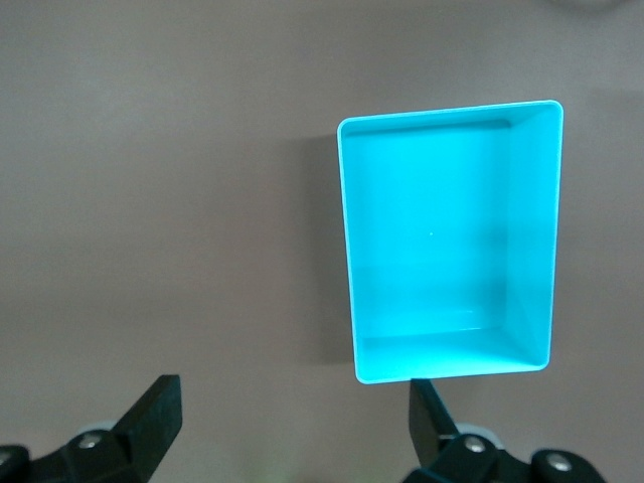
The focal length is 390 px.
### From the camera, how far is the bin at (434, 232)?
54.7 cm

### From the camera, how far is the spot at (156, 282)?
56.6 cm

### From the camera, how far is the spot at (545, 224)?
46.0 cm

